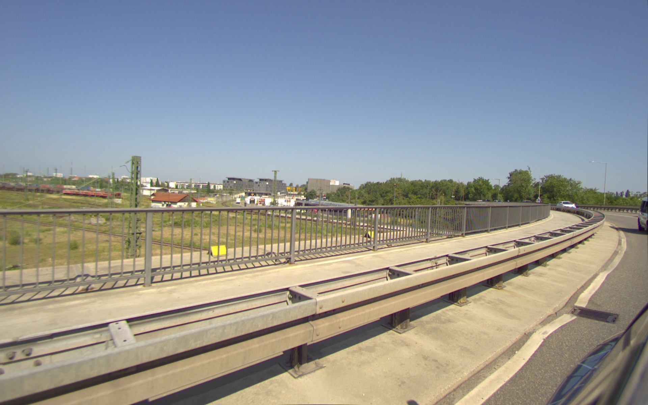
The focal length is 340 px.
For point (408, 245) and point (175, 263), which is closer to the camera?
point (408, 245)

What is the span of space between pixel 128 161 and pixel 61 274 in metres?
23.6

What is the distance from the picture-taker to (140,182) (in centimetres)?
2026

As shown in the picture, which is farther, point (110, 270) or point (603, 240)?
point (110, 270)

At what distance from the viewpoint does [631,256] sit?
30.3 ft

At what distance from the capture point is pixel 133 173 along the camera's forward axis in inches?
776

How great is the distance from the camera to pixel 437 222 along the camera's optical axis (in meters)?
9.47

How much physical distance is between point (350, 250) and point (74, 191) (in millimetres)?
16363

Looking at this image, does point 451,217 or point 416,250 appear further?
point 451,217

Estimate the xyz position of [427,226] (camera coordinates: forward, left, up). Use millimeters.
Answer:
(8971, -2876, -721)

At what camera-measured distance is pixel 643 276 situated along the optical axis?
6.77 meters

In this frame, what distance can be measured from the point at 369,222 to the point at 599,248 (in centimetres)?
768

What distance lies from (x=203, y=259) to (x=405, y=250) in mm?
40649

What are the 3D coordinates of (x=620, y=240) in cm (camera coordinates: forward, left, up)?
(1267, -1139, -150)

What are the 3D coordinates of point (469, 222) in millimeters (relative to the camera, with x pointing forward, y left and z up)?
(10947, -4892, -751)

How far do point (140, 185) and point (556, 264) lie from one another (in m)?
20.6

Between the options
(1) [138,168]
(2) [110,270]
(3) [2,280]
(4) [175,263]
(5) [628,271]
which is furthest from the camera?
(4) [175,263]

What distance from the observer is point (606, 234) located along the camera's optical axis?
46.3ft

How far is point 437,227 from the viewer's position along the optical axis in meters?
9.46

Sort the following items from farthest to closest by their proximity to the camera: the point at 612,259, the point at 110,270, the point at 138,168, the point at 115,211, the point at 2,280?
1. the point at 110,270
2. the point at 2,280
3. the point at 138,168
4. the point at 612,259
5. the point at 115,211

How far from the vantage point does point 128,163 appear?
19.5 metres

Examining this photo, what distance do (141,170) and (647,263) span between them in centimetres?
2237

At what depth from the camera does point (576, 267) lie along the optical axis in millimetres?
7095
